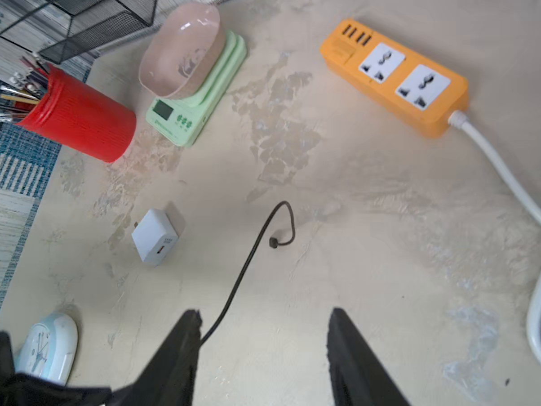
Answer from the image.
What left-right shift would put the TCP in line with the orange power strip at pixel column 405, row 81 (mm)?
Right: 134 mm.

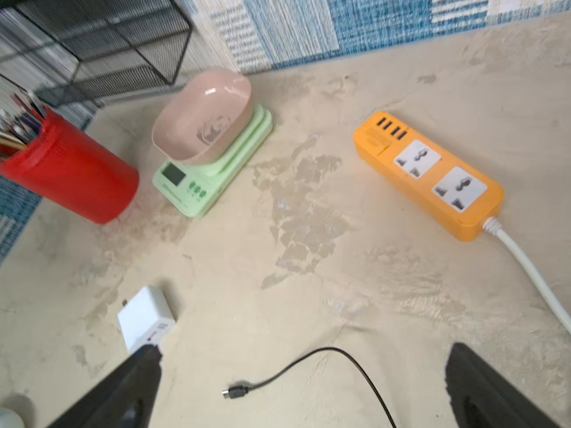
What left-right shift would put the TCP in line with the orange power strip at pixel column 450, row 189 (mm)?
Right: 136 mm.

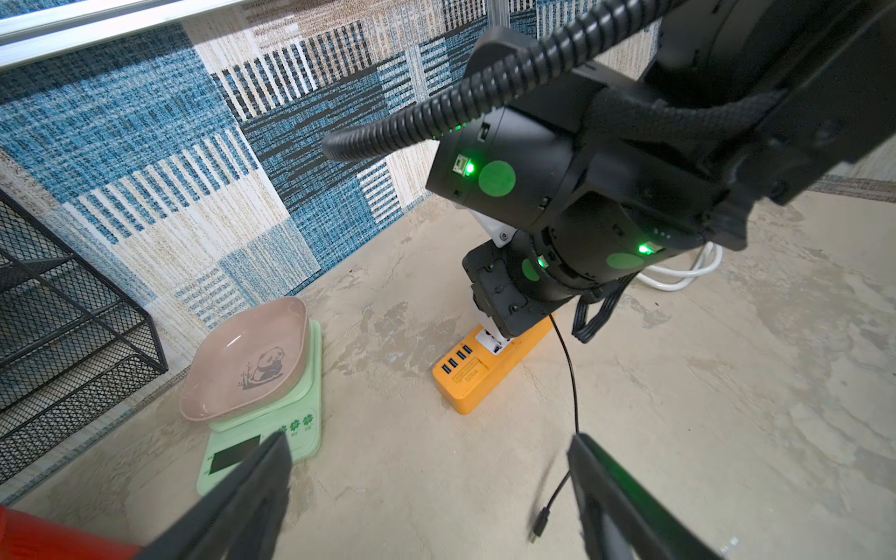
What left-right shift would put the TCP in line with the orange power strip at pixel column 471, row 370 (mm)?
Right: 39 mm.

